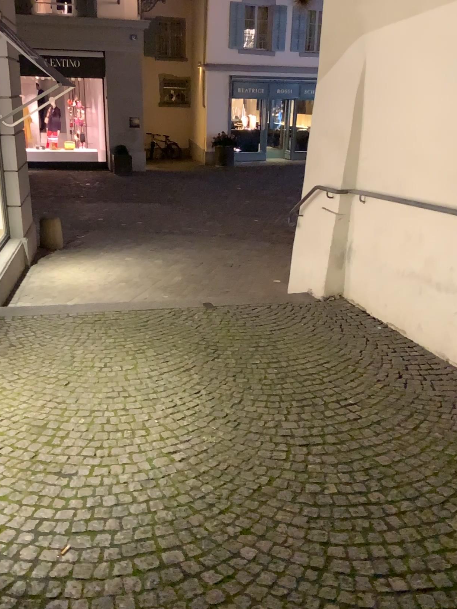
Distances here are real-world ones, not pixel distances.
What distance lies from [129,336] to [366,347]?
1513 millimetres

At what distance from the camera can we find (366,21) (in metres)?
4.18

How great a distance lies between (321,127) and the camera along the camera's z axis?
4860mm

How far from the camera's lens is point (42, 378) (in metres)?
3.15

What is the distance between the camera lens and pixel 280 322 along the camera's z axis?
4.18 m

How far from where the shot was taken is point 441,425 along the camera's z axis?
2.71 m

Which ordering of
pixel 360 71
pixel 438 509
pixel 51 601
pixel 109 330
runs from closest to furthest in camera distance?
pixel 51 601 → pixel 438 509 → pixel 109 330 → pixel 360 71

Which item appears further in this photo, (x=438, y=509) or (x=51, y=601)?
(x=438, y=509)

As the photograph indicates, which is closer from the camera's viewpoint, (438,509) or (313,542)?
(313,542)

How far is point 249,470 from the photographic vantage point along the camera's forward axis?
92.1 inches

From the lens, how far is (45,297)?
4.58 meters

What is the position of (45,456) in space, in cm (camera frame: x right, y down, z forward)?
(-73, 61, 236)

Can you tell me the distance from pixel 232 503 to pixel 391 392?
4.19ft

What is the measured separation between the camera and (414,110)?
3625 mm

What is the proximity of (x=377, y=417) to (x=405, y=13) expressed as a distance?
8.30 ft

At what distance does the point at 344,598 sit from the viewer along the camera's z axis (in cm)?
170

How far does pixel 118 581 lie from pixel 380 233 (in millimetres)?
3063

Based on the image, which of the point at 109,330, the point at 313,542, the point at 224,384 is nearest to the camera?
the point at 313,542

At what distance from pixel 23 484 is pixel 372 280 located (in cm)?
289

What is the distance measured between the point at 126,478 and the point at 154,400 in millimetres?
712

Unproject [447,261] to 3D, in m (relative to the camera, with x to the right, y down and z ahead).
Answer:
(1.24, -0.25, 3.36)

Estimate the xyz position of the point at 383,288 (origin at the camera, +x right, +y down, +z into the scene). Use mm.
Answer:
(1077, -108, 4119)
